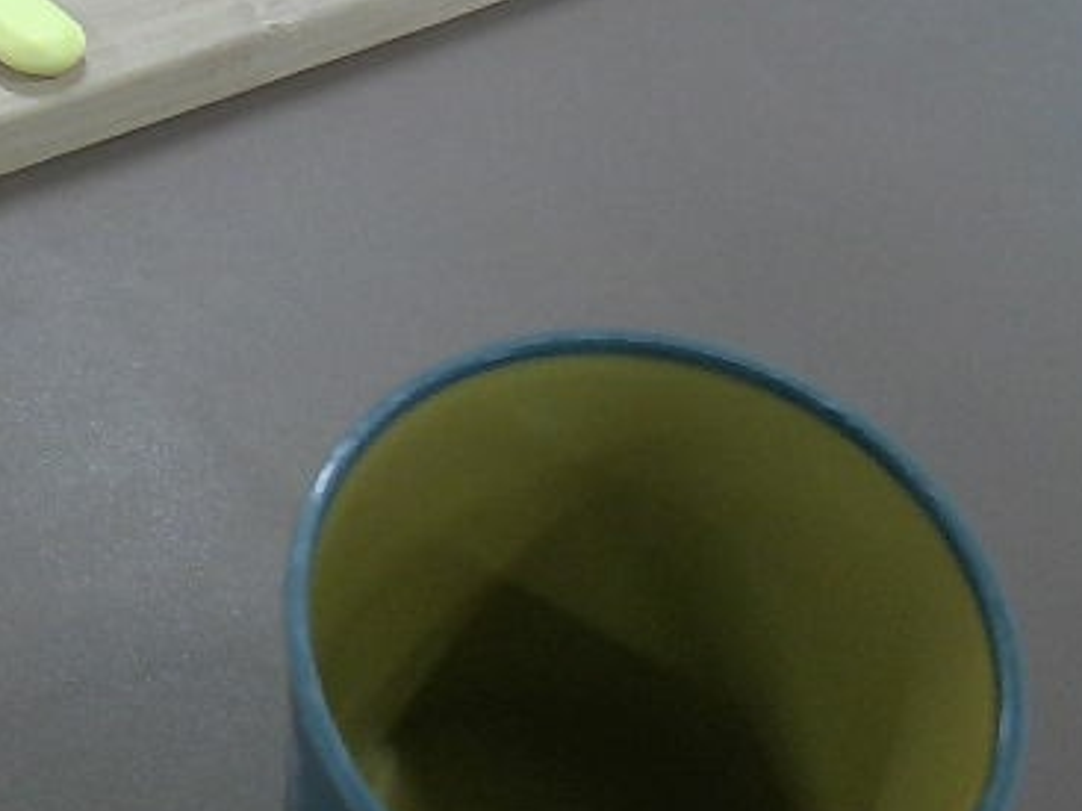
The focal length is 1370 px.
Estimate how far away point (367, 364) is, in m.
0.301
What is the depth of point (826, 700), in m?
0.190
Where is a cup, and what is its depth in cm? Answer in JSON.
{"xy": [661, 700], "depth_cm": 22.1}
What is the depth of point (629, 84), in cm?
38.0
